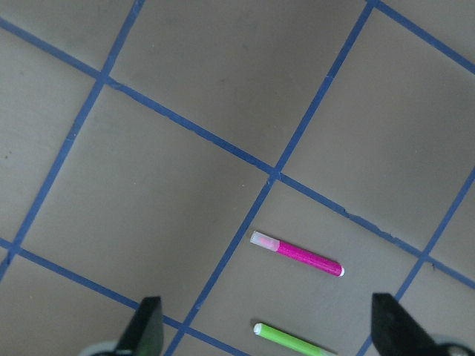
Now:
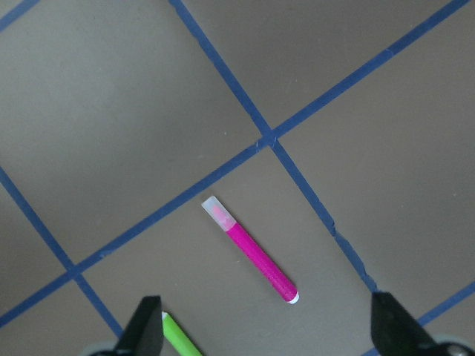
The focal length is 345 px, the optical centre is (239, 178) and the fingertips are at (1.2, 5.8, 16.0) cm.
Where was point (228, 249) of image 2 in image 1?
[282, 261]
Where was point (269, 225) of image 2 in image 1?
[302, 231]
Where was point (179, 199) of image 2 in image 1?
[232, 244]
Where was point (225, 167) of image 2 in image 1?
[253, 208]
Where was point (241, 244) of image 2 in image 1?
[290, 254]
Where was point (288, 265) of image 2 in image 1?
[327, 252]
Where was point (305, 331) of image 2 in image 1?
[358, 288]
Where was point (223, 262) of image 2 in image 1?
[283, 271]
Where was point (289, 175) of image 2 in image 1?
[300, 192]
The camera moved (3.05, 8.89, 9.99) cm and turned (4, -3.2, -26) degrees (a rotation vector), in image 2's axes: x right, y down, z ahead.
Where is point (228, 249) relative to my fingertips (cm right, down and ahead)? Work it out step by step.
Same point in image 1: (282, 261)
Lens distortion: small
Corrected for the turn = (282, 261) rotated by (-4, 3.2, 26) degrees = (255, 302)
Parallax in y = 302 − 249 = 53 px
Pixels from centre = 302 − 178 = 124 px
Depth = (focal length × move down − pixels from centre × move ahead) ÷ parallax = (345 × 8.89 − 124 × 9.99) ÷ 53 = (3067.05 − 1238.76) ÷ 53 = 1828.29 ÷ 53 = 34.5 cm
Right of the camera = (x − centre x) × depth ÷ focal length = (228 − 239) × 34.5 ÷ 345 = -1.1 cm
Down from the camera = (y − centre y) × depth ÷ focal length = (249 − 178) × 34.5 ÷ 345 = 7.1 cm
Offset = (right, down, depth) − fingertips = (-1.1, 7.1, 34.5) − (1.2, 5.8, 16.0) = (-2.3, 1.3, 18.5) cm
Between the fingers? no
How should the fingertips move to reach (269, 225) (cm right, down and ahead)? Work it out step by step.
Same point in image 1: (302, 231)
Lens distortion: small
Corrected for the turn = (302, 231) rotated by (-4, 3.2, 26) degrees = (287, 283)
Parallax in y = 283 − 225 = 58 px
Pixels from centre = 283 − 178 = 105 px
Depth = (focal length × move down − pixels from centre × move ahead) ÷ parallax = (345 × 8.89 − 105 × 9.99) ÷ 58 = (3067.05 − 1048.95) ÷ 58 = 2018.1 ÷ 58 = 34.8 cm
Right of the camera = (x − centre x) × depth ÷ focal length = (269 − 239) × 34.8 ÷ 345 = 3.0 cm
Down from the camera = (y − centre y) × depth ÷ focal length = (225 − 178) × 34.8 ÷ 345 = 4.7 cm
Offset = (right, down, depth) − fingertips = (3.0, 4.7, 34.8) − (1.2, 5.8, 16.0) = (1.8, -1.1, 18.8) cm
Between the fingers? no
